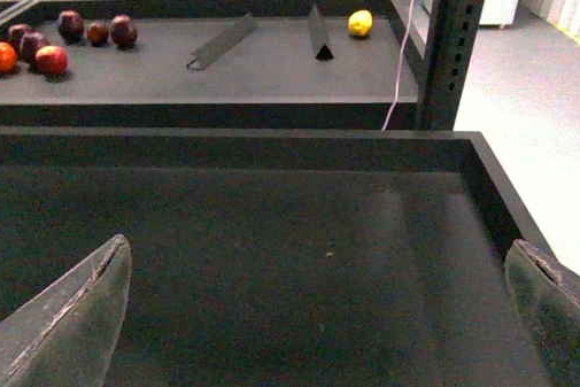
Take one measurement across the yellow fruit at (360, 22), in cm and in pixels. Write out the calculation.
Real span: about 8.7 cm
Edge pixels: (360, 9), (360, 38)
Span in pixels = 38 - 9 = 29 px
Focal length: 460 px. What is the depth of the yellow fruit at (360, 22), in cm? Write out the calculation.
Distance from the camera = focal length * real span / span in pixels = 460 * 8.7 / 29 = 138.0 cm
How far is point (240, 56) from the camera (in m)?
1.25
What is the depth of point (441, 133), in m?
0.78
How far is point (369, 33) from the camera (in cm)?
135.0
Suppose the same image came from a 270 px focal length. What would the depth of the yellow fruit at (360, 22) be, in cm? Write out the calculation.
Distance from the camera = focal length * real span / span in pixels = 270 * 8.7 / 29 = 81.0 cm
